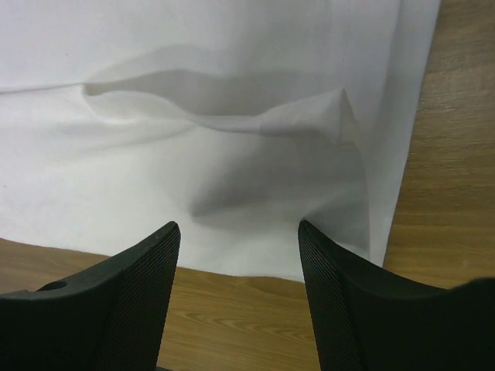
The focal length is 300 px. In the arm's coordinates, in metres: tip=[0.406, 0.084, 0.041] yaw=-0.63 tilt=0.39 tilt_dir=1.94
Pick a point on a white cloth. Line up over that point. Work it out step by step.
White cloth: at (234, 120)
Spot straight below the gripper: (250, 200)
Error right in the image ≈ -0.007 m
Error up in the image ≈ 0.047 m
Image right, in the arm's axes = (cos(yaw), sin(yaw)) = (cos(-0.63), sin(-0.63)) = (0.808, -0.589)
Image up, in the arm's axes = (-sin(yaw), cos(yaw)) = (0.589, 0.808)
Move = error right · image right + error up · image up = -0.007 · (0.808, -0.589) + 0.047 · (0.589, 0.808) = (0.022, 0.042) m
Target = tip + move = (0.406, 0.084) + (0.022, 0.042) = (0.428, 0.126) m
Length of the move = √(0.022² + 0.042²) = 0.047 m
Lined up before moving (within 0.02 m)? 0.047 ≥ 0.02, so no
